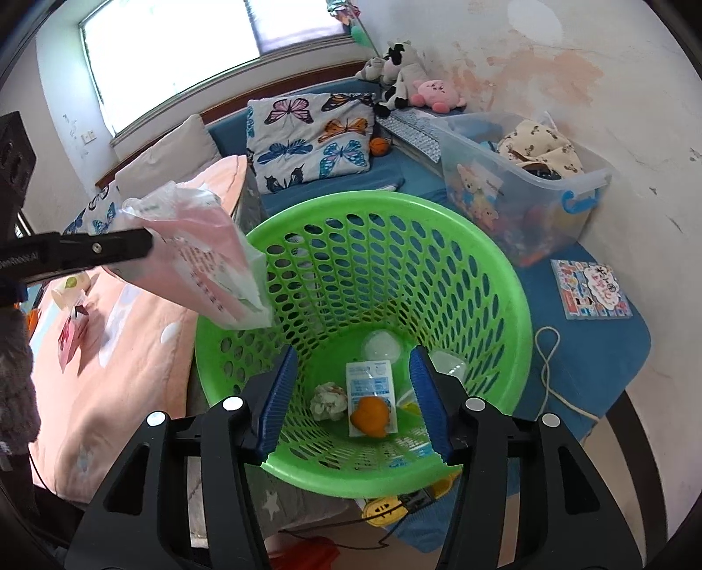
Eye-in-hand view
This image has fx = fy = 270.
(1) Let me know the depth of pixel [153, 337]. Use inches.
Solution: 8.6 in
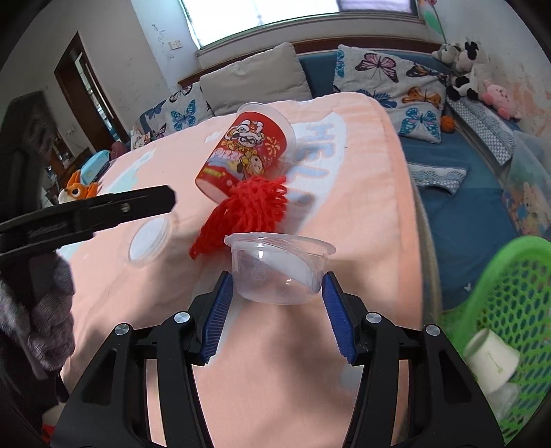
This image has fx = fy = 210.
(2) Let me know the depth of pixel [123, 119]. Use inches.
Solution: 58.7 in
